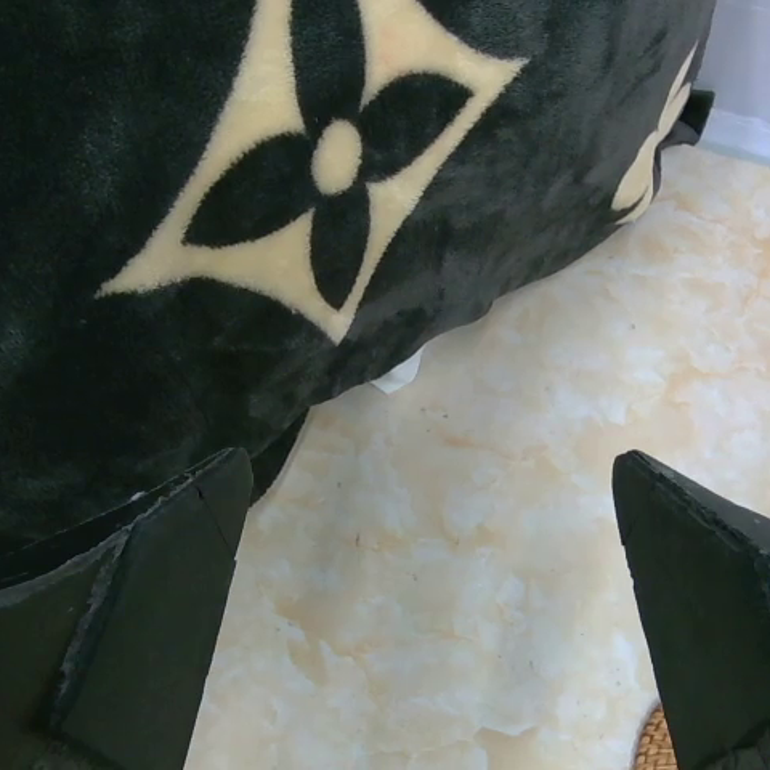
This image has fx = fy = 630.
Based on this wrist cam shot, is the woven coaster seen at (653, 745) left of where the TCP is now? No.
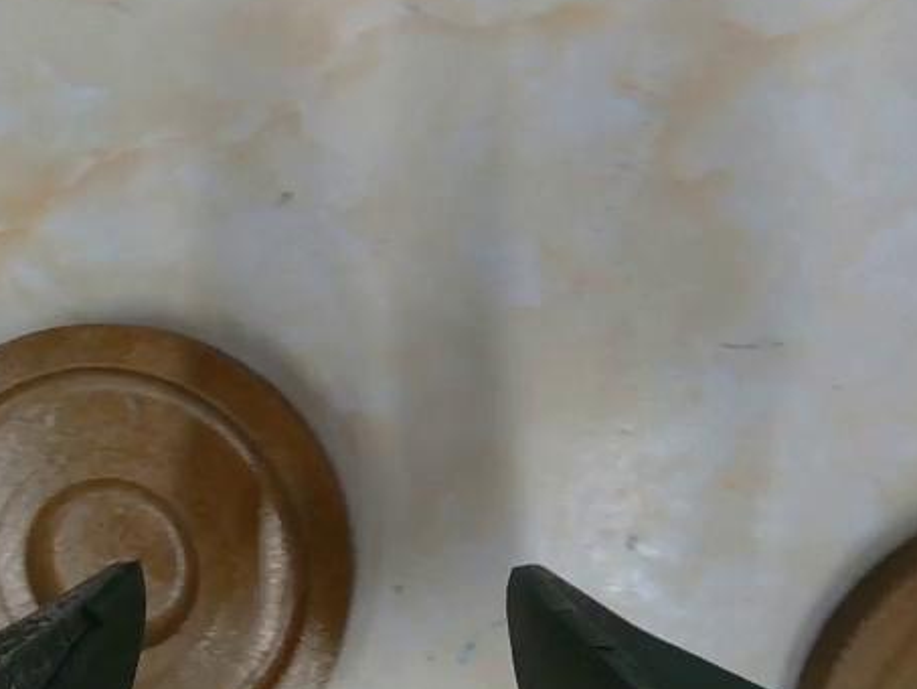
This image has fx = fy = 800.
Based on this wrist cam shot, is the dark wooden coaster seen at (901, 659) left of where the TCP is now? No.
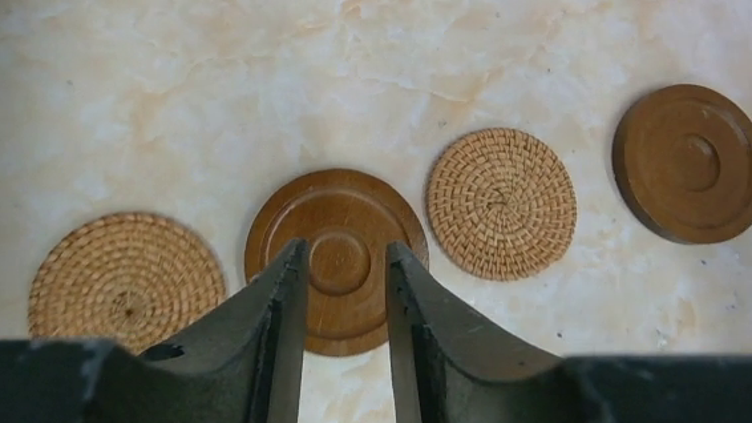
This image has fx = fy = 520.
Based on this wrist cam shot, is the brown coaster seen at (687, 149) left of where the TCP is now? No.
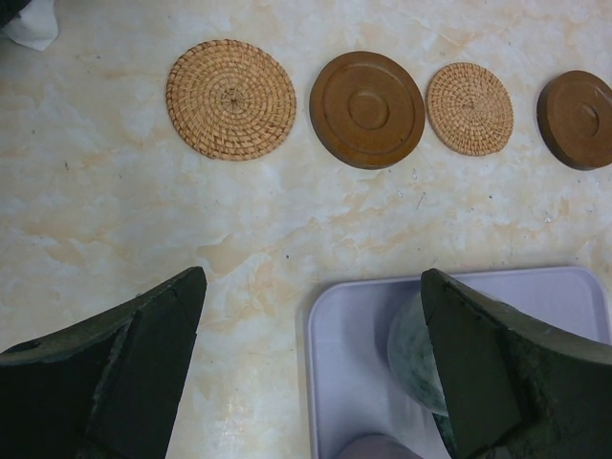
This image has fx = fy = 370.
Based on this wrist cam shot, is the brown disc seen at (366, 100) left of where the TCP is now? No.
